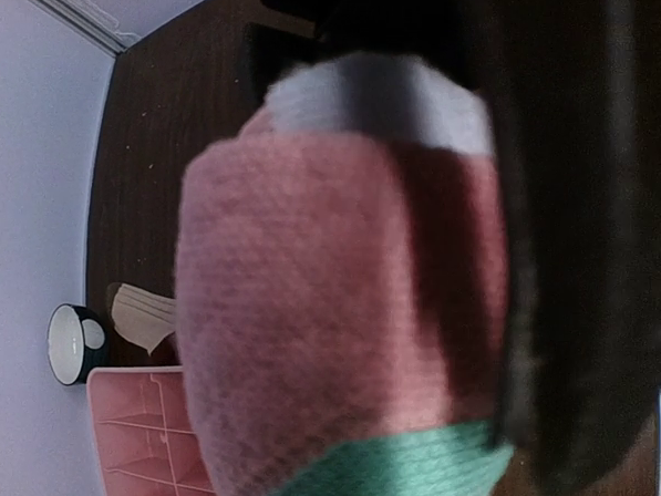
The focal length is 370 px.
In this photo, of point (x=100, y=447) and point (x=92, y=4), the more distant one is point (x=92, y=4).
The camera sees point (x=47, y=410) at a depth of 40.6cm.
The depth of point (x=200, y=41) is 52.1cm.
